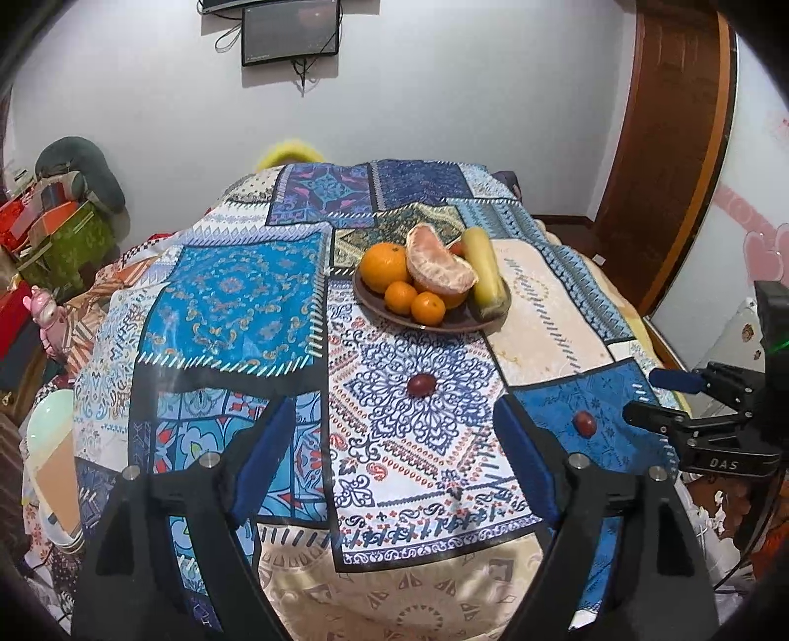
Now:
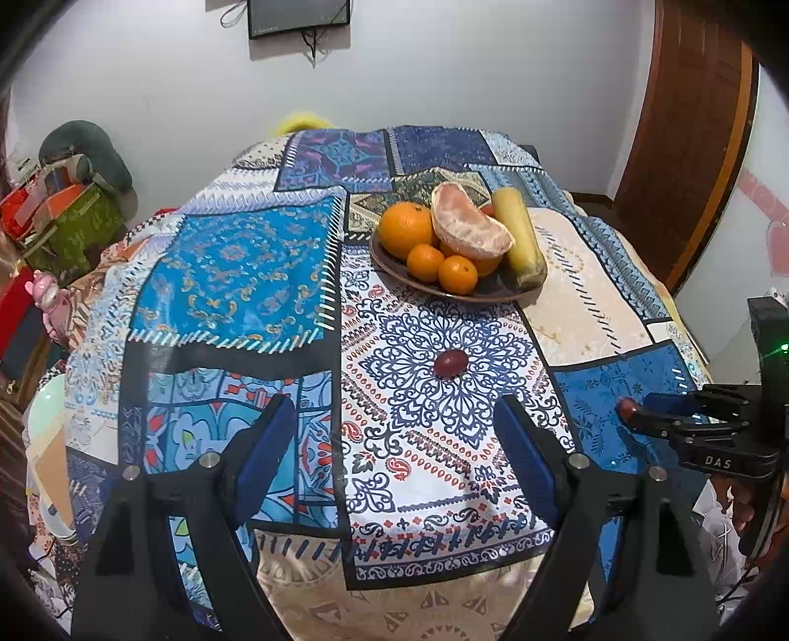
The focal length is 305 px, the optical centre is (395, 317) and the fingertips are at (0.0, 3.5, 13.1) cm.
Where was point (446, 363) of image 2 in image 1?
[417, 384]
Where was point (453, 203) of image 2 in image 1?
[425, 245]
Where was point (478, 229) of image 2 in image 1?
[445, 269]
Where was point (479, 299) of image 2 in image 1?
[447, 329]
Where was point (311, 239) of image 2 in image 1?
[301, 275]
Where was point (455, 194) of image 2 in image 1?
[428, 236]
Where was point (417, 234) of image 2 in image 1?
[393, 273]
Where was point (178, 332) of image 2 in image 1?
[184, 356]
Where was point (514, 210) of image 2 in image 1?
[479, 250]
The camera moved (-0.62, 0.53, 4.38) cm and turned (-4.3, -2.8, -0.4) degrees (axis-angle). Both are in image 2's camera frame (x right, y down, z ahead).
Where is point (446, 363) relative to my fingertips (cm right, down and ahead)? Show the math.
Same point in image 1: (417, 384)
Lens distortion: small
With the camera's turn undone = (417, 384) rotated by (4.3, 2.8, 0.4) degrees = (431, 361)
Shift in x = 431 − 446 = -15 px
Pixels from centre = 431 − 395 = 36 px
Depth = (focal length × move right − pixels from centre × move ahead) / shift = (305 × (-0.62) − 36 × 4.38) / (-15) = (-189.1 − 157.68) / (-15) = -346.78 / (-15) = 23.1 cm
Right of the camera = (x − centre x) × depth / focal length = (446 − 395) × 23.1 / 305 = 3.9 cm
Down from the camera = (y − centre y) × depth / focal length = (363 − 317) × 23.1 / 305 = 3.5 cm
From the fingertips = (right, down, depth) − fingertips = (3.9, 3.5, 23.1) − (0.0, 3.5, 13.1) = (3.9, 0.0, 10.0) cm
Between the fingers? no
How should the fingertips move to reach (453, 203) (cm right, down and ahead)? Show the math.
Same point in image 1: (425, 245)
Lens distortion: too large to triangulate
Depth ≈ 26.5 cm
Right of the camera ≈ 5.4 cm
Down from the camera ≈ -10.6 cm
From the fingertips = (right, down, depth) − fingertips = (5.4, -10.6, 26.5) − (0.0, 3.5, 13.1) = (5.4, -14.1, 13.4) cm
Between the fingers? no
